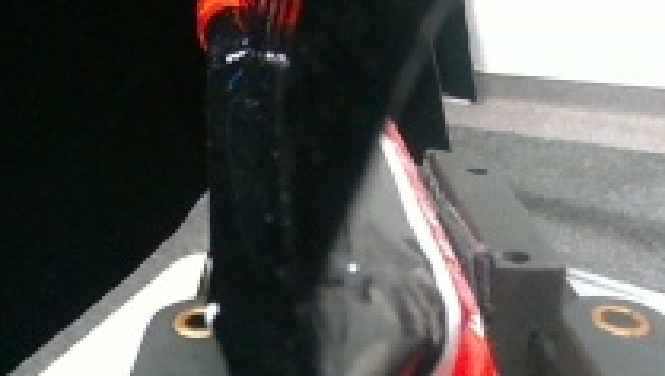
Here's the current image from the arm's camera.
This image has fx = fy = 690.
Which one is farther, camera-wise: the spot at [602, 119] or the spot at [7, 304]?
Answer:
The spot at [602, 119]
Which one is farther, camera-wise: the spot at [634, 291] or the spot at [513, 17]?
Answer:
The spot at [513, 17]
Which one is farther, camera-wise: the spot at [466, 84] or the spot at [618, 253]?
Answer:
The spot at [466, 84]
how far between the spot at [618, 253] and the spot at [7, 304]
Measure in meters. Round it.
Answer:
1.0 metres
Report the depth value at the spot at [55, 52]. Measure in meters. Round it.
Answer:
1.1 metres
